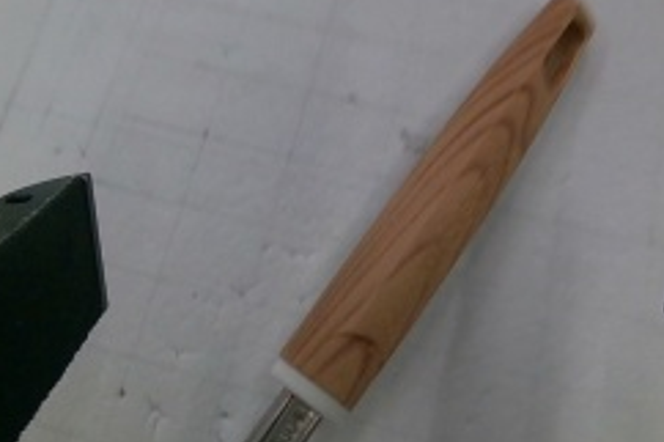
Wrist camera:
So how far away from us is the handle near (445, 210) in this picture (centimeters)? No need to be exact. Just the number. 13
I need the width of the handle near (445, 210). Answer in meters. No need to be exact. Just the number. 0.02
